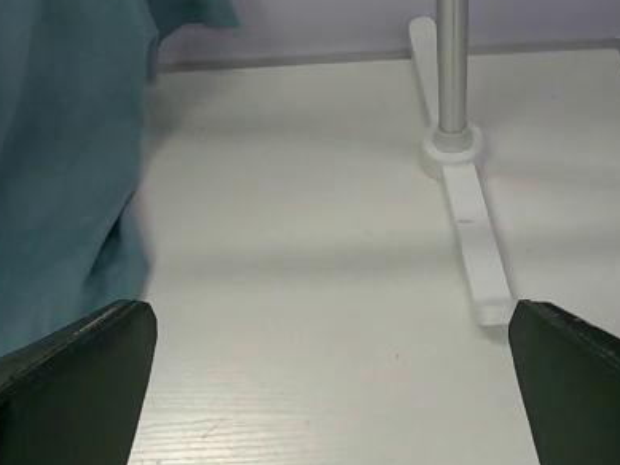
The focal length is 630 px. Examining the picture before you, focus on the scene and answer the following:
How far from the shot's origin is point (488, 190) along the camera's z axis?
557mm

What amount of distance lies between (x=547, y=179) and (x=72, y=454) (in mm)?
524

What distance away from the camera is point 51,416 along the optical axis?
0.100 meters

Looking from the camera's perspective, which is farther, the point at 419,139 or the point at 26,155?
the point at 419,139

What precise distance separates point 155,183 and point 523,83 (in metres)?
0.384

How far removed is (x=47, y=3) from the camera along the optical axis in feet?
1.642

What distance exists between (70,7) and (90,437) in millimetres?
484

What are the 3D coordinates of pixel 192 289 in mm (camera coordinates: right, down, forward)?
(-99, 48, 535)

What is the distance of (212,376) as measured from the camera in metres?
0.485

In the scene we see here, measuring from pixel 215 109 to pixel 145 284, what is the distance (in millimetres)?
216

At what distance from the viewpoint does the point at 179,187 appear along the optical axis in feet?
1.985

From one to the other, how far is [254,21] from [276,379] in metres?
0.403

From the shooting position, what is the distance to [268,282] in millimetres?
530

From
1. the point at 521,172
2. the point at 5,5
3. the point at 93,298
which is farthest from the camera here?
the point at 521,172

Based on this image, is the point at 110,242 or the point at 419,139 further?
the point at 419,139

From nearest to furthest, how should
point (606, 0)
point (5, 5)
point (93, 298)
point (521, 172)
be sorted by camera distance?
point (5, 5)
point (93, 298)
point (521, 172)
point (606, 0)

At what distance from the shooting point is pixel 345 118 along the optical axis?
63.3 centimetres

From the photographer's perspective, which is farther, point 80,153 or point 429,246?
point 80,153

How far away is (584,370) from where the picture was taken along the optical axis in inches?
4.12

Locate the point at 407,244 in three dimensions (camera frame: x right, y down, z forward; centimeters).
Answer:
(8.3, 1.0, 53.5)

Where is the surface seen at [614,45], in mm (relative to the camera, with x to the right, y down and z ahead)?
(334, -206, 673)

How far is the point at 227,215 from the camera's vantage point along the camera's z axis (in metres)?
0.577

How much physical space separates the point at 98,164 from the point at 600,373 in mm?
547
